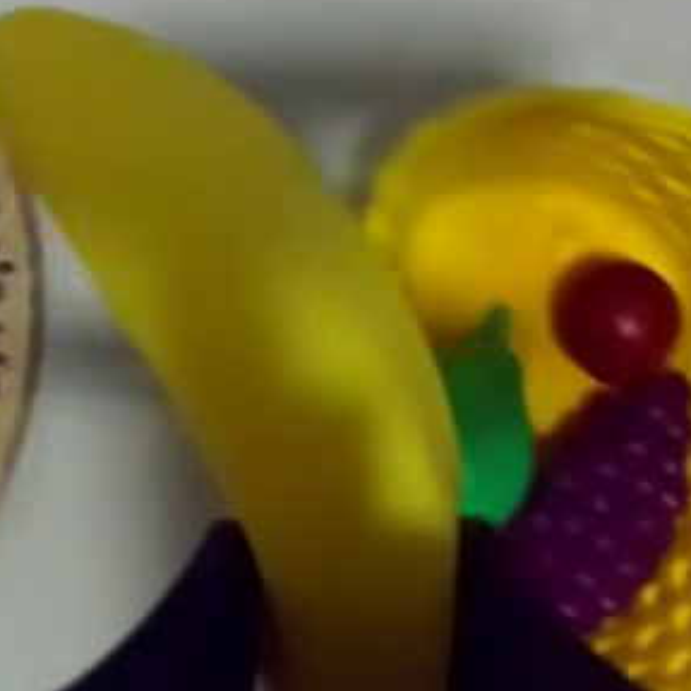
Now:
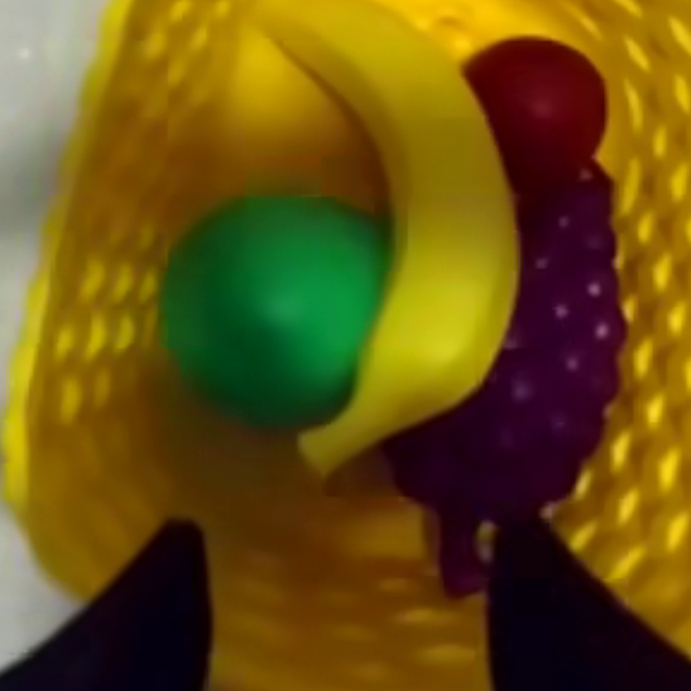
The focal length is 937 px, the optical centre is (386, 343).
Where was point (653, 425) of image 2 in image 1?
out of view
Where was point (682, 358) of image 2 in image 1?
out of view
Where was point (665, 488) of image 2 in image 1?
out of view
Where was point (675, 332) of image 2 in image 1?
out of view
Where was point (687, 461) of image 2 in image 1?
out of view
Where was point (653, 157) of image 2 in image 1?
out of view
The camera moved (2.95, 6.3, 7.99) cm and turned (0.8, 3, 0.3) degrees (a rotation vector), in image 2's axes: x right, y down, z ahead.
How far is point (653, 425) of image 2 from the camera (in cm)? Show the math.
In image 1: out of view, so can't triangulate
Depth ≈ 26.1 cm
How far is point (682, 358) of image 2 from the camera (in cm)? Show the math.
In image 1: out of view, so can't triangulate
Depth ≈ 25.5 cm
